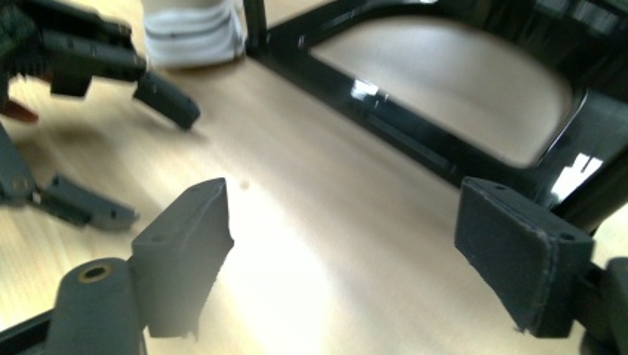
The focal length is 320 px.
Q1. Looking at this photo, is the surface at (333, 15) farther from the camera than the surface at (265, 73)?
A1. yes

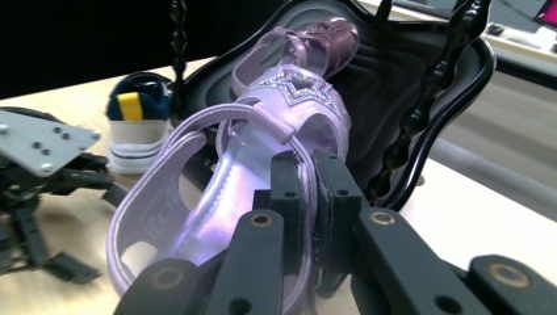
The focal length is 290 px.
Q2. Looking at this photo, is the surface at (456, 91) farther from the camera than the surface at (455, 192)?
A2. no

